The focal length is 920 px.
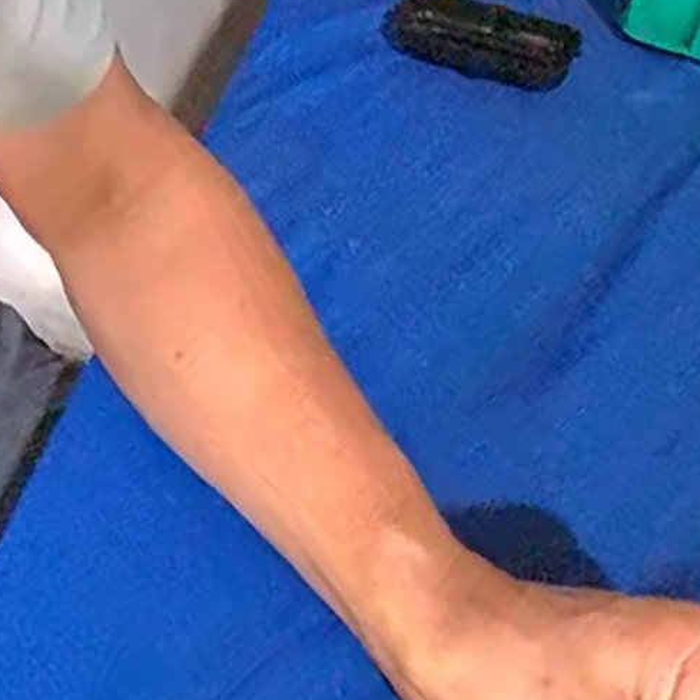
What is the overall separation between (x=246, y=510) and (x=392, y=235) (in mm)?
347

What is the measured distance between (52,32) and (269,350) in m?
0.14

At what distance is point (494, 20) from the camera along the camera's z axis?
1.969ft

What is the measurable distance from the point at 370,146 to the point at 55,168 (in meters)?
0.34

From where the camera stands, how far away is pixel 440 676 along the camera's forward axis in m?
0.29

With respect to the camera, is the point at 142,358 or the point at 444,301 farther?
the point at 444,301

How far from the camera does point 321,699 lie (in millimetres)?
344

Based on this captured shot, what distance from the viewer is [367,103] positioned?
652 mm

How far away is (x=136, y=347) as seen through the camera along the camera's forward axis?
372 millimetres

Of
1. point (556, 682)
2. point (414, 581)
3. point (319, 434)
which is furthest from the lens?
point (319, 434)

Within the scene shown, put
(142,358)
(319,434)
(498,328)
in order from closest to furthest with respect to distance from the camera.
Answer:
(319,434), (142,358), (498,328)

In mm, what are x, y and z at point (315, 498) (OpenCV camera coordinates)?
(-12, 52, 332)

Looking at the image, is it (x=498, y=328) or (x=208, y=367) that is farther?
(x=498, y=328)

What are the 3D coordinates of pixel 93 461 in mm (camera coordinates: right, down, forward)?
(-106, 46, 392)

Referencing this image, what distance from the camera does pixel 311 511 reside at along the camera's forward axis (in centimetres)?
33.1

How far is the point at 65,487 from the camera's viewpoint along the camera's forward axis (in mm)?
388

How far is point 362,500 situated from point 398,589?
0.03 m

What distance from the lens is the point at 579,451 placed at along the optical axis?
25.26 inches

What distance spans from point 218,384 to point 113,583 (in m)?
0.09

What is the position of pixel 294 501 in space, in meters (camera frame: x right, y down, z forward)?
(-0.020, 0.054, 0.335)

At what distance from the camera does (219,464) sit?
0.36 metres

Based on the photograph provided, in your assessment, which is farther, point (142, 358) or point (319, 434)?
point (142, 358)
